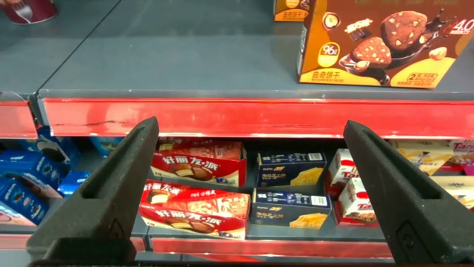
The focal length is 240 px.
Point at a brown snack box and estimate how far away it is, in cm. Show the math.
Location: (381, 43)
Edge pixels: (301, 44), (466, 44)
Size in pixels = 466 - 301 = 165 px
Real size ≈ 14.2 cm
Depth = focal length × real size / size in pixels = 240 × 14.2 / 165 = 20.7 cm
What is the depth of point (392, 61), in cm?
22.8
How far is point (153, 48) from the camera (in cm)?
31.5
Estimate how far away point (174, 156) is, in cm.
58.2
